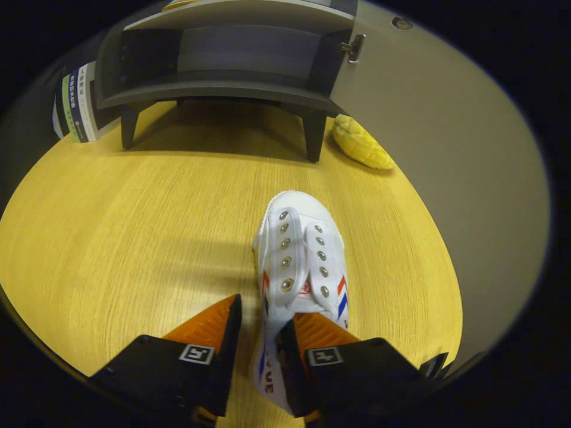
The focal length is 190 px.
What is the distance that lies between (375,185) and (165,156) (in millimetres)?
331

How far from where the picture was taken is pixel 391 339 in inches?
5.66

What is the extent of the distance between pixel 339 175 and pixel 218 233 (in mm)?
199

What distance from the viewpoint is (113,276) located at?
127mm

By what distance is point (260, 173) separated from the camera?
248 millimetres

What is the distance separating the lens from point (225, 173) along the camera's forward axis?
0.24 meters

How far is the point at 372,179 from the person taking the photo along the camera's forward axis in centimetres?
30.1

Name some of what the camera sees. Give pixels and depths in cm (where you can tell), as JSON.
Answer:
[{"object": "white canvas shoe", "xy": [302, 249]}, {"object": "wooden tabletop", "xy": [121, 238], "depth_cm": 15.3}, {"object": "dark grey shoe cabinet", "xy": [228, 65]}, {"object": "striped box", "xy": [76, 104]}, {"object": "hinge", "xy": [354, 47]}]

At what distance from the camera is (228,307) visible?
11.5 cm

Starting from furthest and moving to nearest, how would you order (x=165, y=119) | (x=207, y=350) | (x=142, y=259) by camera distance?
(x=165, y=119)
(x=142, y=259)
(x=207, y=350)

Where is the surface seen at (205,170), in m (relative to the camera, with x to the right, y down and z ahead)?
(-0.103, -0.065, 0.233)

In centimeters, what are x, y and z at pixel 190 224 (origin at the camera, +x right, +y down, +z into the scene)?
(-9.8, 1.2, 18.3)

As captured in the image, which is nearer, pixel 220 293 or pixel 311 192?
pixel 220 293

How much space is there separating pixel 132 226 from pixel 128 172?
4.38 inches

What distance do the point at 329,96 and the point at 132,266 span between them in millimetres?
312

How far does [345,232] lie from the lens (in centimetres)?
21.9

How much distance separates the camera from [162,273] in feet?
0.48

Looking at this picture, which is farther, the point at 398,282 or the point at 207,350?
the point at 398,282
